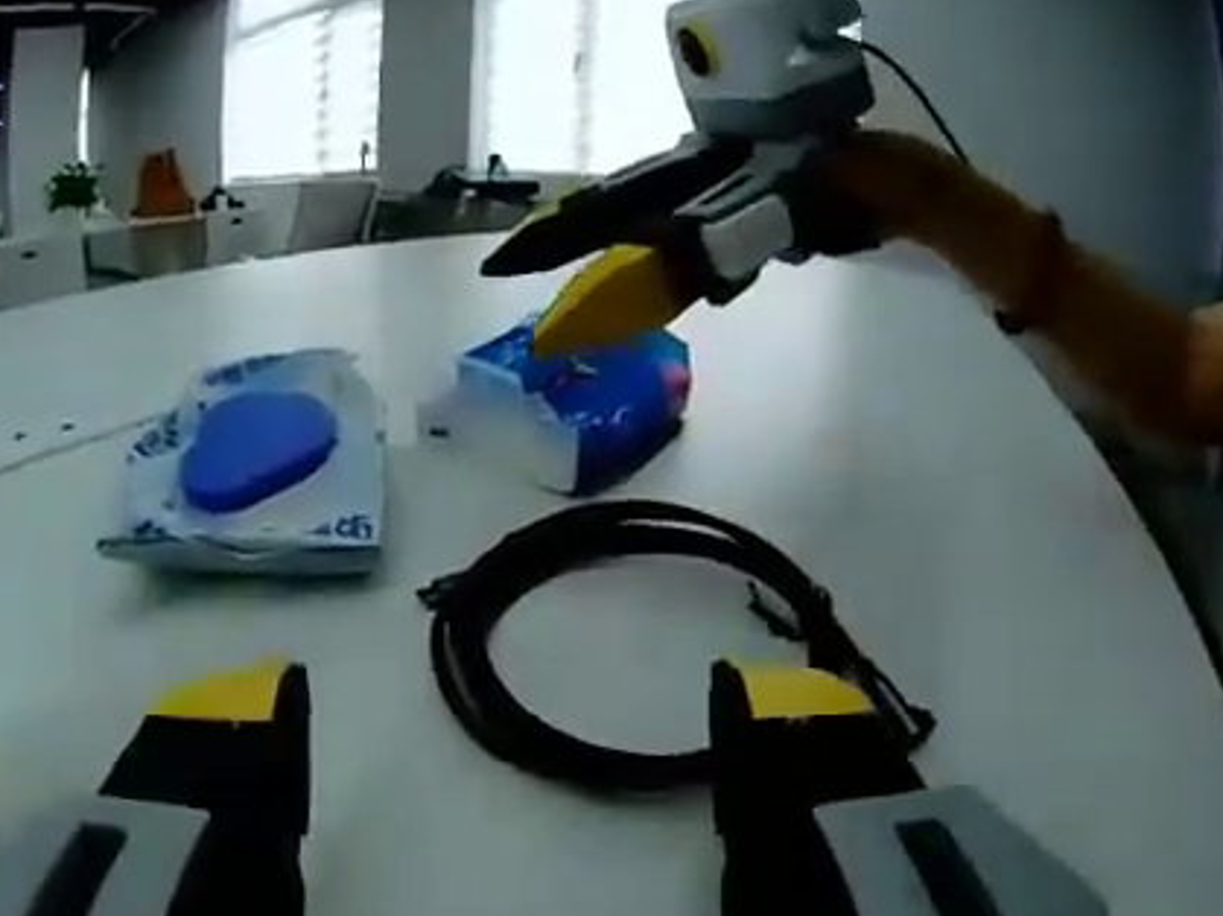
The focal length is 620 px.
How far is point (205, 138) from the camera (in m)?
3.535
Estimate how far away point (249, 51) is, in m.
3.259
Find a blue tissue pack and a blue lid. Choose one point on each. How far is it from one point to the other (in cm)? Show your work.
Blue tissue pack: at (576, 421), depth ≈ 27.5 cm
Blue lid: at (264, 441), depth ≈ 26.7 cm
Difference in the image plane ≈ 14.5 cm
Depth difference = 27.5 − 26.7 = 0.8 cm
Total distance = √(difference in the image plane² + depth difference²) = √(14.5² + 0.8²) = 14.5 cm
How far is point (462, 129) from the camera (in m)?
2.592
